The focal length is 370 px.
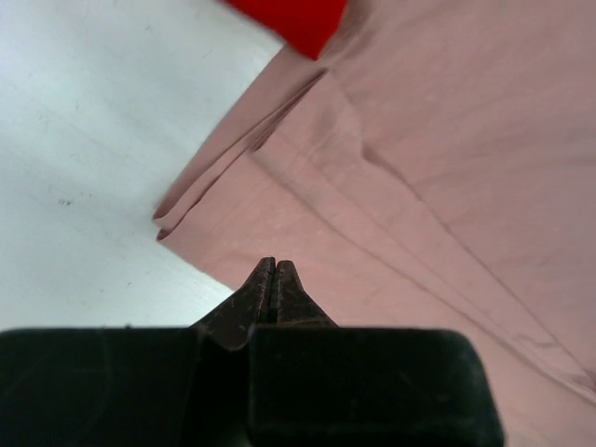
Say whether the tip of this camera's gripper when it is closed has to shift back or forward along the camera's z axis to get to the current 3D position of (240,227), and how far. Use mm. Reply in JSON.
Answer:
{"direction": "forward", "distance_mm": 81}

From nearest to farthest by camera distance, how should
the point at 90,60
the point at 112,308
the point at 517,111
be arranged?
the point at 90,60
the point at 517,111
the point at 112,308

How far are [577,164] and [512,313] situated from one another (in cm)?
11.9

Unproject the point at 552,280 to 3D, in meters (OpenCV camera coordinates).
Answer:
(0.199, 0.041, 0.275)

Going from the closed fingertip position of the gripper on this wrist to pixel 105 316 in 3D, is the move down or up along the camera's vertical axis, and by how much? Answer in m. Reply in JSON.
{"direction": "down", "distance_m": 0.044}

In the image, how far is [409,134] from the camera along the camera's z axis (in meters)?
0.218

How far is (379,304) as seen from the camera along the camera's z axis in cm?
26.6

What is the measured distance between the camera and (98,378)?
0.032 m

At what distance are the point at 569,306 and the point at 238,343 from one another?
1.057 feet

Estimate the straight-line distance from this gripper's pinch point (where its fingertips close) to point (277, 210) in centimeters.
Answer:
8.4

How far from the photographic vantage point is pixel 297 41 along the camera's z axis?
17.3 centimetres

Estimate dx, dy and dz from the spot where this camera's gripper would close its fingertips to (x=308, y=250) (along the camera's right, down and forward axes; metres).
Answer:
(0.017, -0.002, 0.093)

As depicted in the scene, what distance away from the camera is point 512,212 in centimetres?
24.7

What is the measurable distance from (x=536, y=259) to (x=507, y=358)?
0.095 meters

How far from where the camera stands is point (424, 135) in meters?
0.219

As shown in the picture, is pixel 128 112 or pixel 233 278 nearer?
pixel 128 112

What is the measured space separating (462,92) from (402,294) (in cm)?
13.9

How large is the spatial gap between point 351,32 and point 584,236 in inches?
8.75

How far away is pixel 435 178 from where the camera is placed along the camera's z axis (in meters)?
0.231

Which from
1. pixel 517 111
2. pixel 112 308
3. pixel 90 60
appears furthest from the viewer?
pixel 112 308

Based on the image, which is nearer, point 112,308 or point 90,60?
point 90,60

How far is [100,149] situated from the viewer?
0.665 feet

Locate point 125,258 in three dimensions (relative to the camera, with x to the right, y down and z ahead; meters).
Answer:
(-0.105, 0.020, 0.231)

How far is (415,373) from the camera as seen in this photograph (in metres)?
0.032

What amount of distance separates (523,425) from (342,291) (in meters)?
0.247

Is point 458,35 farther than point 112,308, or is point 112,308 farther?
point 112,308

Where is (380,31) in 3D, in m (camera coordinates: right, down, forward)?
(0.048, -0.105, 0.194)
